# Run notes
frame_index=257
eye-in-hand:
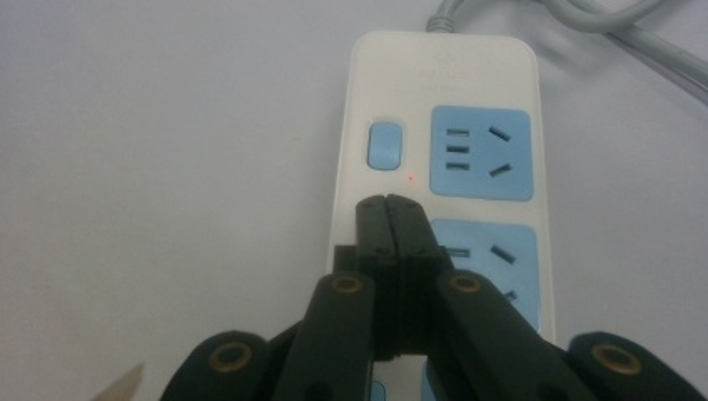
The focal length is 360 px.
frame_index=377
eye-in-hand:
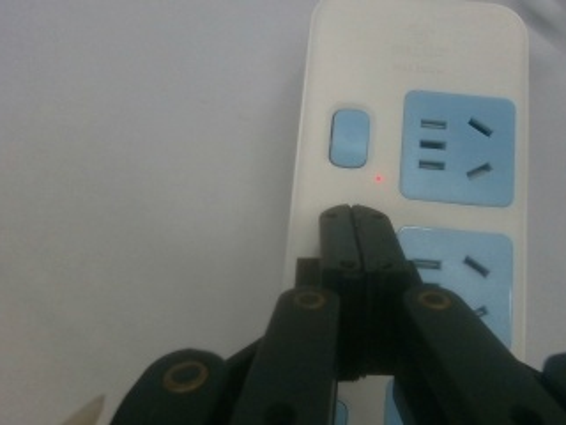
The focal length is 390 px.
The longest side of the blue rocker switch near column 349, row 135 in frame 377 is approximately 18mm.
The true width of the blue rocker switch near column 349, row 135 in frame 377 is 11mm.
